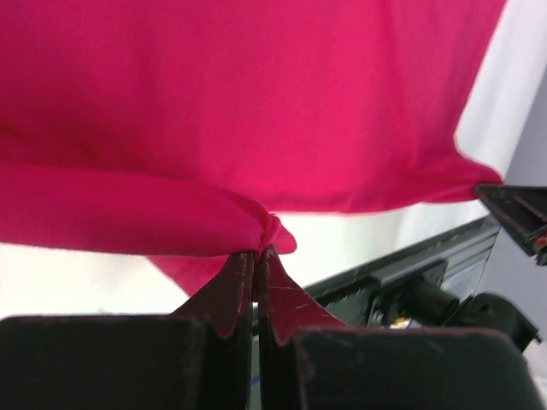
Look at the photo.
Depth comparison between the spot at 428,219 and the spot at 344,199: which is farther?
the spot at 428,219
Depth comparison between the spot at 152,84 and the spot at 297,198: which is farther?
the spot at 297,198
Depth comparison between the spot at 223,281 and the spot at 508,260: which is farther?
the spot at 508,260
